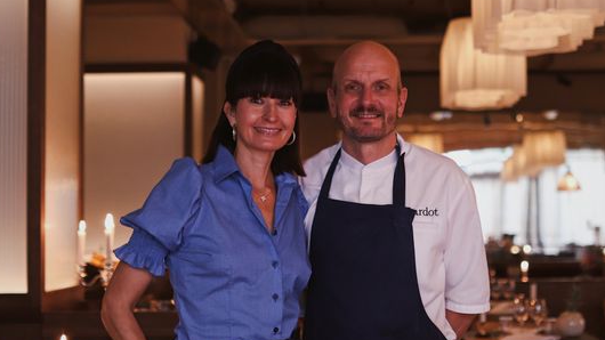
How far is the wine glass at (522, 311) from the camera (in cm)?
583.6
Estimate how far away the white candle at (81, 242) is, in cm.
536.3
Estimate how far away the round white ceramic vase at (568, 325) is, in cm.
542.6
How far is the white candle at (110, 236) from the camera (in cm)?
524.2
